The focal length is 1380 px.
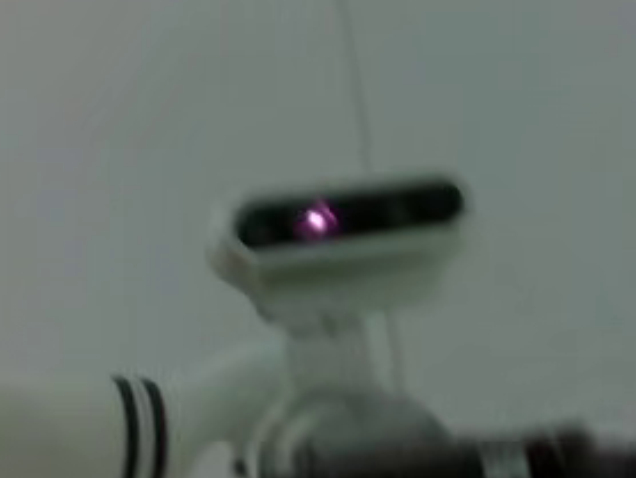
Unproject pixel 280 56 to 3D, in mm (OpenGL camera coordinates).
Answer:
(-25, 119, -905)

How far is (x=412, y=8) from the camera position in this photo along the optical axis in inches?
35.82

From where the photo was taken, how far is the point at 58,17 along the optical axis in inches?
35.39

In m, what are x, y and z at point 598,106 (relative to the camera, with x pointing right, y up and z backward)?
(0.185, 0.088, -0.915)

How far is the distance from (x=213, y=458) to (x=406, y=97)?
0.27 metres

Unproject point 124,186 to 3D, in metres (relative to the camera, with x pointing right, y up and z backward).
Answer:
(-0.125, 0.034, -0.898)

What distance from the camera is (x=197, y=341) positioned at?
0.90 m

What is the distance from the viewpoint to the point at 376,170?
90.4 cm

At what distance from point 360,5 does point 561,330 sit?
251 mm

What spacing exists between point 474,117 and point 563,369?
0.578ft

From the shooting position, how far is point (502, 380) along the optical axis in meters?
0.91

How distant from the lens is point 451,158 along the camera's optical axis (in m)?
0.91

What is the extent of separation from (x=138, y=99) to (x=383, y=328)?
0.22 meters

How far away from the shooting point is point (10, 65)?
2.943 feet

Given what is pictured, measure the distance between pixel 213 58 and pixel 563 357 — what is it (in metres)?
0.30

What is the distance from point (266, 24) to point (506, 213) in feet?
0.66

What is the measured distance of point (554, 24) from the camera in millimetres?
914

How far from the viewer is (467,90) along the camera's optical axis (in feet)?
2.99
